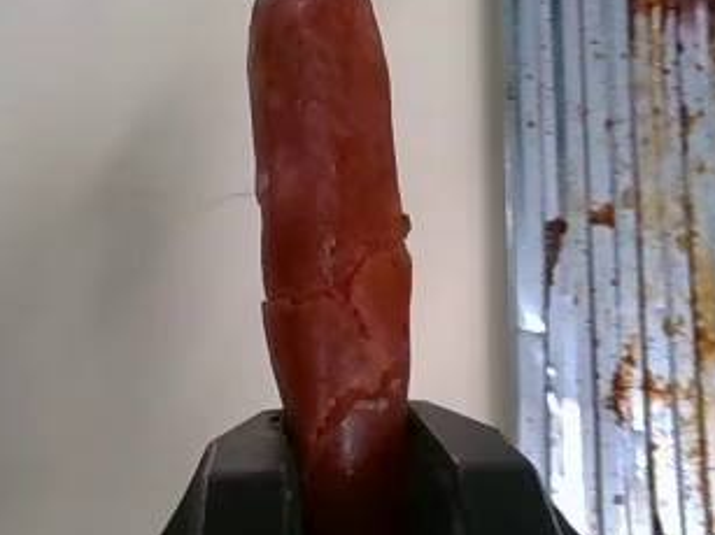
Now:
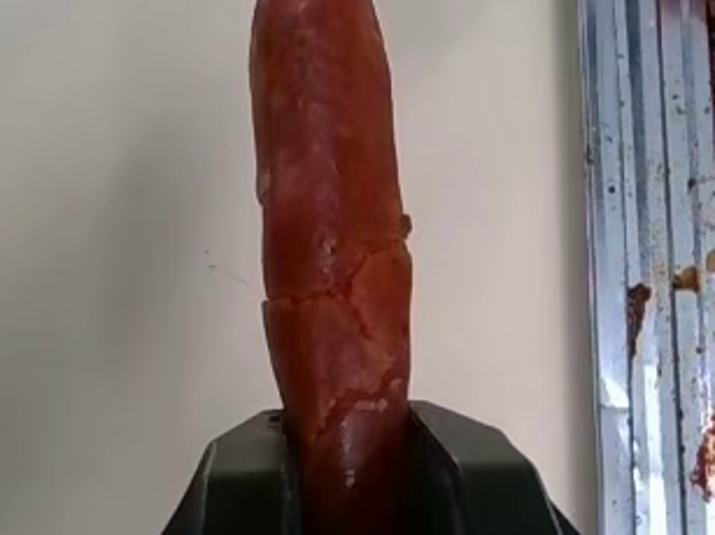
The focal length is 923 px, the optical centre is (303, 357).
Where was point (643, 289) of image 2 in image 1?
[561, 223]
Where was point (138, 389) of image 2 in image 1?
[68, 307]
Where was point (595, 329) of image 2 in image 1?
[512, 257]
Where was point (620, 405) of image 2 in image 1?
[536, 330]
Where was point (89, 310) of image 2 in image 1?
[21, 229]
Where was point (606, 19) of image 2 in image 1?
out of view
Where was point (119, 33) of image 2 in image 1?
out of view
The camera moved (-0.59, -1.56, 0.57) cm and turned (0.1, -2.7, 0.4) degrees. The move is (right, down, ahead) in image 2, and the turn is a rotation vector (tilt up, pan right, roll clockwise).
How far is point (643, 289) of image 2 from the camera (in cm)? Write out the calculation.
In image 1: (561, 223)
Lens distortion: small
With the camera's turn undone = (561, 223) rotated by (-0.1, 2.7, -0.4) degrees = (608, 221)
Shift in y = 221 - 289 = -68 px
Pixels from centre = 221 - 357 = -136 px
Depth = (focal length × move down - pixels from centre × move ahead) / shift = (923 × (-1.56) - (-136) × 0.57) / (-68) = (-1439.88 - (-77.52)) / (-68) = -1362.36 / (-68) = 20.0 cm
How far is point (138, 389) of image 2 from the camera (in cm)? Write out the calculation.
In image 1: (68, 307)
Lens distortion: small
With the camera's turn undone = (68, 307) rotated by (-0.1, 2.7, -0.4) degrees = (113, 311)
Shift in y = 311 - 389 = -78 px
Pixels from centre = 311 - 357 = -46 px
Depth = (focal length × move down - pixels from centre × move ahead) / shift = (923 × (-1.56) - (-46) × 0.57) / (-78) = (-1439.88 - (-26.22)) / (-78) = -1413.66 / (-78) = 18.1 cm
